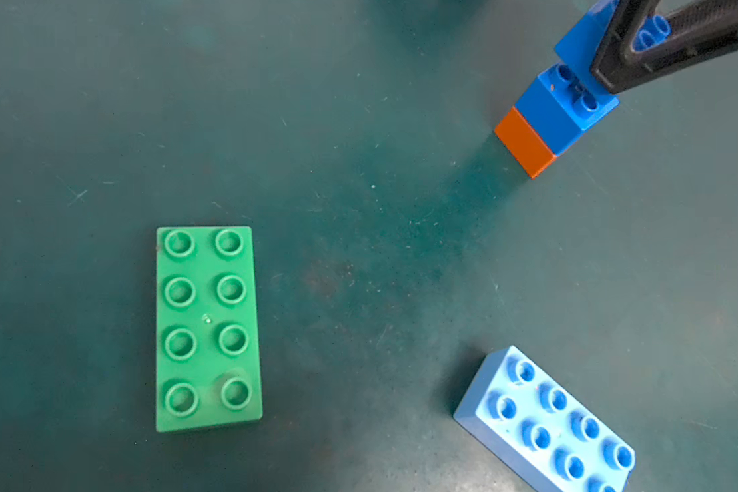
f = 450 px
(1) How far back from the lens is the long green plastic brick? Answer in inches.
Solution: 5.7 inches from the camera.
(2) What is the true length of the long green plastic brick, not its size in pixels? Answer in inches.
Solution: Maybe 2.5 inches.
